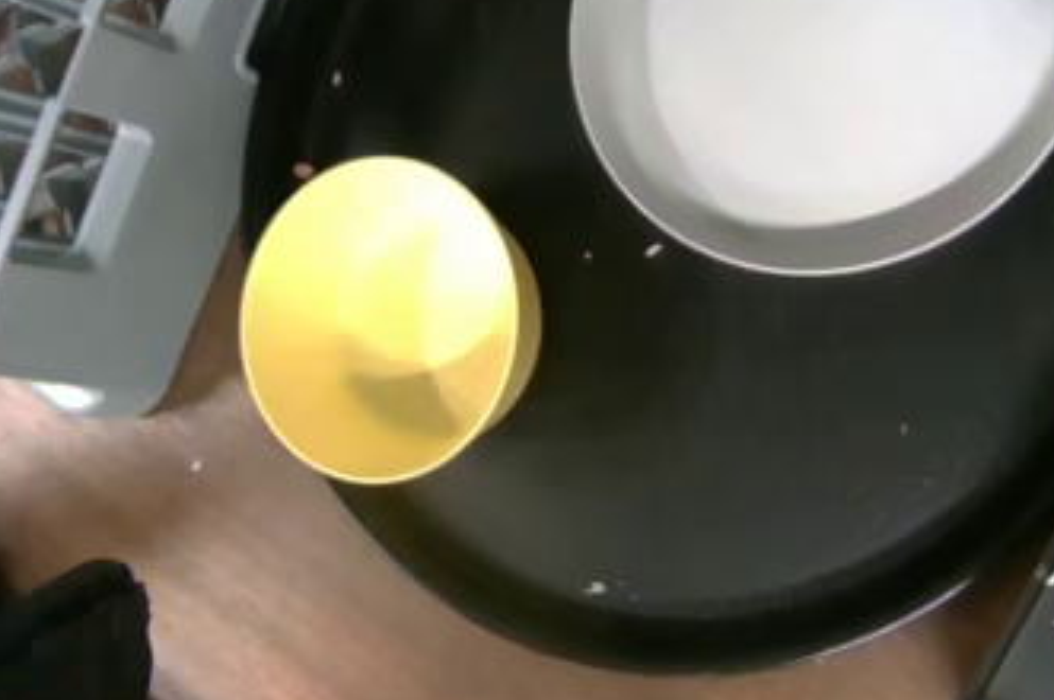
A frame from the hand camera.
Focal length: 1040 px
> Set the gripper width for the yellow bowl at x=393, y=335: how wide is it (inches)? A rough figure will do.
4 inches
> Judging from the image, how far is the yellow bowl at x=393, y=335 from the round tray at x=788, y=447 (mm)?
168 millimeters
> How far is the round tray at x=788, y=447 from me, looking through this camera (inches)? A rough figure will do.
15 inches
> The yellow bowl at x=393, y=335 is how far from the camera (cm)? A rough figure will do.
43 centimeters
